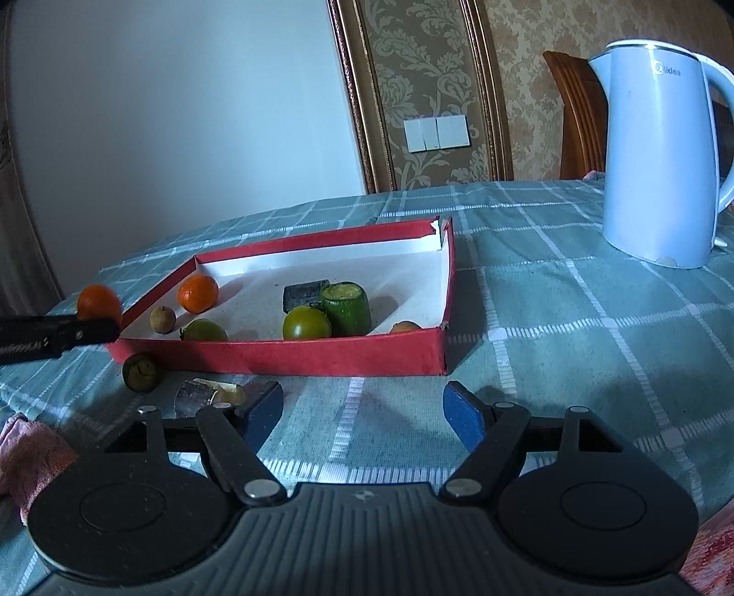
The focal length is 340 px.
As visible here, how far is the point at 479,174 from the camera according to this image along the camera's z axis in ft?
2.854

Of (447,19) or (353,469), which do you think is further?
(447,19)

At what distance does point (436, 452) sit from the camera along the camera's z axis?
0.152m

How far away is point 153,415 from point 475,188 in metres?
0.602

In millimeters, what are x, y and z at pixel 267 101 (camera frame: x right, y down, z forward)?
(-267, -566, 803)

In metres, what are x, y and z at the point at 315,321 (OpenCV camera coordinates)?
(-0.032, 0.011, 0.222)

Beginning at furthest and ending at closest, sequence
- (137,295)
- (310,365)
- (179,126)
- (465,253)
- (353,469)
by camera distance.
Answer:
(179,126) → (137,295) → (465,253) → (310,365) → (353,469)

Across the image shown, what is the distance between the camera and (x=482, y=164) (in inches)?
33.77

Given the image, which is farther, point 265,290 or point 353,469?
point 265,290

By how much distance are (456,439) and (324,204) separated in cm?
57.3

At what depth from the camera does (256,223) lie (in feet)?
2.113

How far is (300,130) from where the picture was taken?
0.853 meters

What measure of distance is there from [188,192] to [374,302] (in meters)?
0.888

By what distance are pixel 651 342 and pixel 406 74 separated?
2.738ft

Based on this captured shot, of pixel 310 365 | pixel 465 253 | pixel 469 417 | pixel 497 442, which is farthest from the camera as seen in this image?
pixel 465 253

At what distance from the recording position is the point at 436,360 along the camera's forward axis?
0.618 feet

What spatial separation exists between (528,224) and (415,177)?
1.768 ft

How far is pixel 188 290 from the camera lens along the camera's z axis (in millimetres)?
315

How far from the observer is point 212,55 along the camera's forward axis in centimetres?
71.3

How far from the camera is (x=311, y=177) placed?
3.010 ft

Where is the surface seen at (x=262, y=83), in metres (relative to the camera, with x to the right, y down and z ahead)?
(-0.280, -0.615, 0.775)

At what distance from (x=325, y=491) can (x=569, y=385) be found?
0.165 m

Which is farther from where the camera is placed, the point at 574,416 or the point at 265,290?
the point at 265,290
